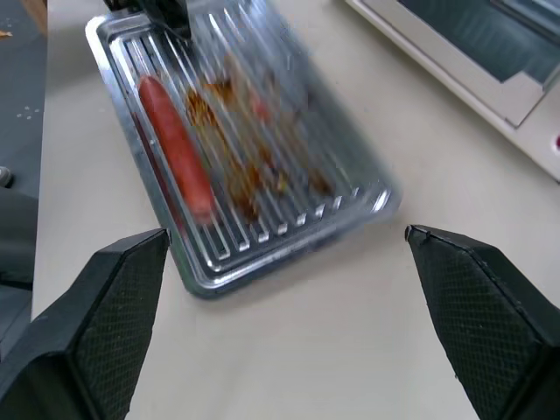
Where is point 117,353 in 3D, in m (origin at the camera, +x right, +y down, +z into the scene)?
(-0.030, 0.028, 0.066)

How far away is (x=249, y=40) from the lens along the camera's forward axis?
0.967 ft

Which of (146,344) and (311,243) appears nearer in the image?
(146,344)

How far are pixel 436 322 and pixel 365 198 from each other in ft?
0.456

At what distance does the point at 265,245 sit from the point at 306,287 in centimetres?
3.4

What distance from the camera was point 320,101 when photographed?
0.261m

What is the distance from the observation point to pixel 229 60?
0.281 metres

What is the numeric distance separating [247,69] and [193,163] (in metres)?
0.109

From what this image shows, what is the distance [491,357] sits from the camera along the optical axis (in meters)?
0.065

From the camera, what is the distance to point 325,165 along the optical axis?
0.761ft

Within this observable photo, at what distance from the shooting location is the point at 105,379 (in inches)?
2.42

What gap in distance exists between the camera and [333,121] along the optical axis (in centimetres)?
25.1

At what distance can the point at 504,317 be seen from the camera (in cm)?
6.2

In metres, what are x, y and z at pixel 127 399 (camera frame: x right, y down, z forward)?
(-0.030, 0.039, 0.070)

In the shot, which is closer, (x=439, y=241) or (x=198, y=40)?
(x=439, y=241)

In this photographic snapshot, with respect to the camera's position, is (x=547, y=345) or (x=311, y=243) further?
(x=311, y=243)

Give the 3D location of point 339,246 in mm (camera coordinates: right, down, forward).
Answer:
(37, 22, 205)

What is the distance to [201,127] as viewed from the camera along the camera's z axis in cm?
24.7

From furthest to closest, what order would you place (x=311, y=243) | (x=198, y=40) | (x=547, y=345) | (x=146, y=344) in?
(x=198, y=40) > (x=311, y=243) > (x=146, y=344) > (x=547, y=345)

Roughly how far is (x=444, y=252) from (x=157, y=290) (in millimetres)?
73

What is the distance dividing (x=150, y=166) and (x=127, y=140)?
0.030 meters

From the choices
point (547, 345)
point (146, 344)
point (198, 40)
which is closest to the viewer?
point (547, 345)

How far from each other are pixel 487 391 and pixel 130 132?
9.40 inches
